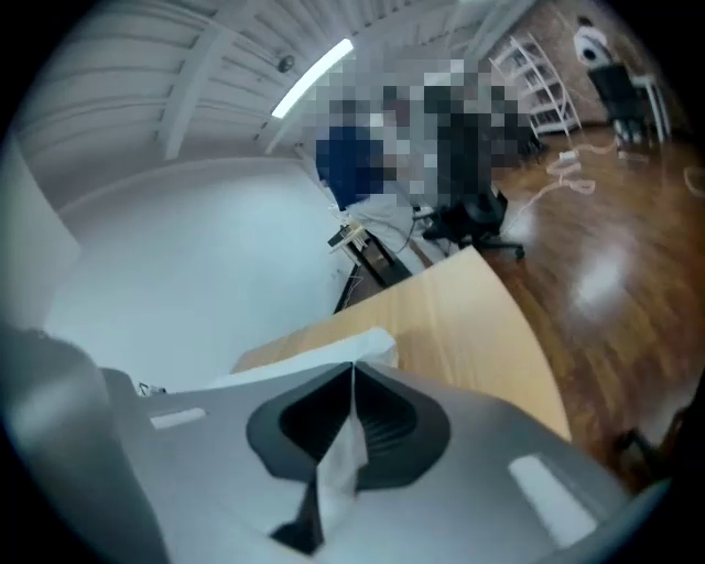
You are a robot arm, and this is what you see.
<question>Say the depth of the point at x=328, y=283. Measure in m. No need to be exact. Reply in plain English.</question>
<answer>From the viewpoint of this photo, the point at x=328, y=283 is 2.4 meters away.</answer>
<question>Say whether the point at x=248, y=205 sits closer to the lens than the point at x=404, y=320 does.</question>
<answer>No.</answer>
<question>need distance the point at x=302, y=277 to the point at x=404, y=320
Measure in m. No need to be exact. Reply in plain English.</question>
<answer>The distance separating the point at x=302, y=277 and the point at x=404, y=320 is roughly 1.9 meters.</answer>
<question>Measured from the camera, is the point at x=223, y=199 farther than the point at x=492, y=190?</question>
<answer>Yes.</answer>
